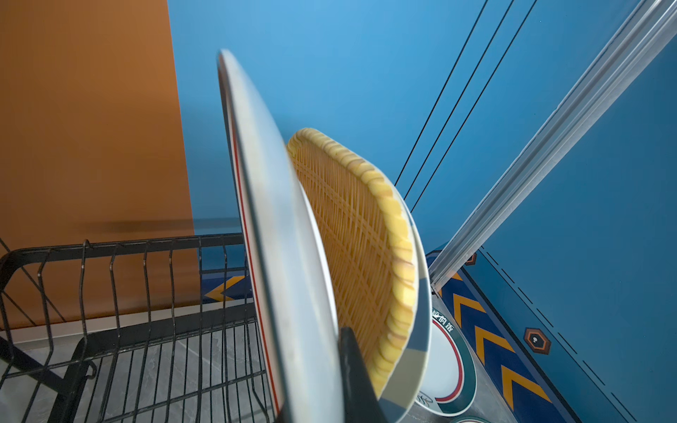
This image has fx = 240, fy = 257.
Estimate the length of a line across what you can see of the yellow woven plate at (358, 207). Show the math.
Real span ≈ 11.9 cm
Opposite edges: (335, 142), (399, 358)
Span in the image = √((399 - 335)² + (358 - 142)²) = 225 px
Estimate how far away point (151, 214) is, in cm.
32.1
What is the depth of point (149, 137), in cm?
26.1
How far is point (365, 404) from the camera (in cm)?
6.0
